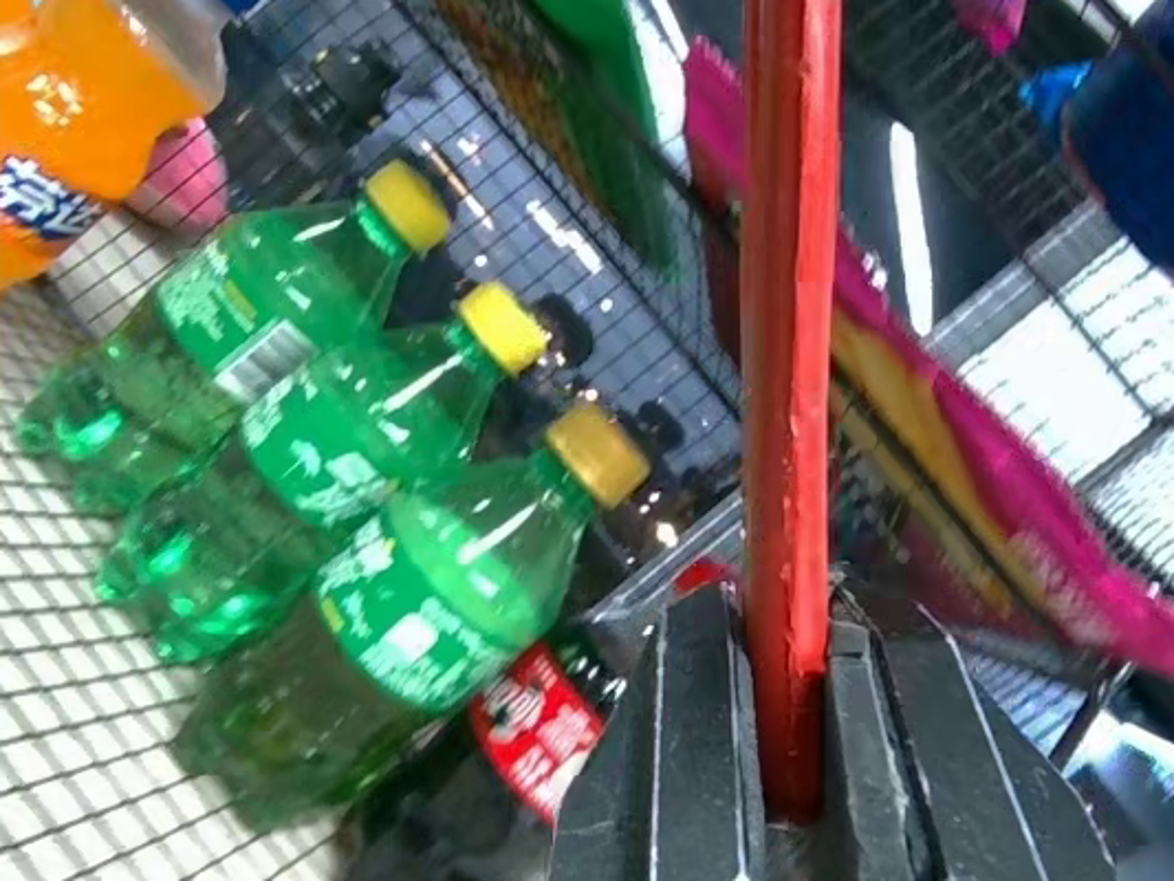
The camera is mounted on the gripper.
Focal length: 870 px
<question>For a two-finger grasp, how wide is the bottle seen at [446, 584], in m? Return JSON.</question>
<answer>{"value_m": 0.056}</answer>
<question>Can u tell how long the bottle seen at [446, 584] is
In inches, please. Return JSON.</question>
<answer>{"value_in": 6.0}</answer>
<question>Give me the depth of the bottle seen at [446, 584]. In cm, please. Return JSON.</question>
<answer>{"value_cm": 23.7}</answer>
